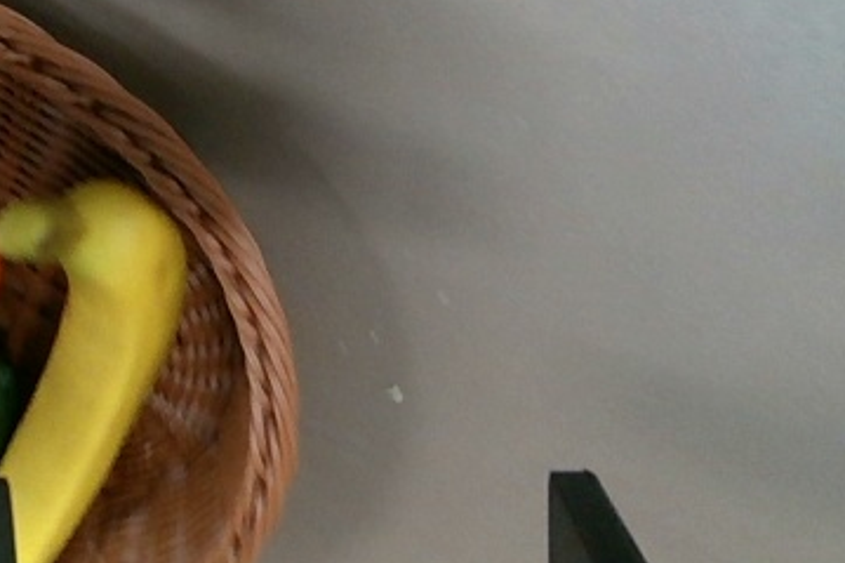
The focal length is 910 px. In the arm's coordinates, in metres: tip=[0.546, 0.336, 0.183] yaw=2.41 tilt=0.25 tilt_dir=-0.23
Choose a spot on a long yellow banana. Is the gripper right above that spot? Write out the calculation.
Long yellow banana: pixel (118, 250)
Where the gripper would land: (415, 205)
Offset right in the picture ≈ -0.080 m
Offset up in the picture ≈ 0.006 m (measured in the arm's xy plane; from this camera angle, the point appears below the landing spot)
Picture right, in the arm's axes = (cos(yaw), sin(yaw)) = (cos(2.41), sin(2.41)) = (-0.744, 0.668)
Picture up, in the arm's axes = (-sin(yaw), cos(yaw)) = (-0.668, -0.744)
Move = offset right · picture right + offset up · picture up = -0.080 · (-0.744, 0.668) + 0.006 · (-0.668, -0.744) = (0.056, -0.058) m
Target = tip + move = (0.546, 0.336) + (0.056, -0.058) = (0.602, 0.278) m
Length of the move = √(0.056² + (-0.058)²) = 0.081 m
Lined up (within 0.02 m)? 0.081 ≥ 0.02, so no
